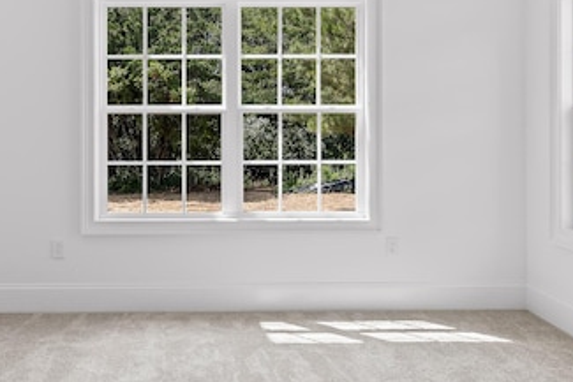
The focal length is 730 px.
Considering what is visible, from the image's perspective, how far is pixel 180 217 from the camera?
190 inches

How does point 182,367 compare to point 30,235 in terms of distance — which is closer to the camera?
point 182,367

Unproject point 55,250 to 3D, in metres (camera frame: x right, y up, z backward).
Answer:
(-1.50, -0.39, -4.65)

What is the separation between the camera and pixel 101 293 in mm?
4686

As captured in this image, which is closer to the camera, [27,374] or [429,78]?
[27,374]

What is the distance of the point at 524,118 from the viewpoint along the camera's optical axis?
488 centimetres

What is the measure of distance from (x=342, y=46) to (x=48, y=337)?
8.67 feet

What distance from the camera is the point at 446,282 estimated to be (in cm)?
493

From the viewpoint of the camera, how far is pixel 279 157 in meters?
4.93

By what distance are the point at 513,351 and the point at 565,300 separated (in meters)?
0.63

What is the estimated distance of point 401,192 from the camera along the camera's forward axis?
486 cm

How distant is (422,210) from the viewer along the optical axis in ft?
16.0

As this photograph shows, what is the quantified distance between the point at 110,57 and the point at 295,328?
212 centimetres

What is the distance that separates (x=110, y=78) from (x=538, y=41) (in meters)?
2.78

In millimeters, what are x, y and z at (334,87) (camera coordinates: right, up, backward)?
(322, 713, -4943)

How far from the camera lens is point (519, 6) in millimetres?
4822

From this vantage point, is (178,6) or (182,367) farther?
(178,6)

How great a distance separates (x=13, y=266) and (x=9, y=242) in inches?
6.4

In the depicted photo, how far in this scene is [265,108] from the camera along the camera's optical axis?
4.87m

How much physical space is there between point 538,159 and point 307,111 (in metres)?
1.49

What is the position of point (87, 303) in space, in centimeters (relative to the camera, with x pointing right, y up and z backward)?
(-129, -73, -469)
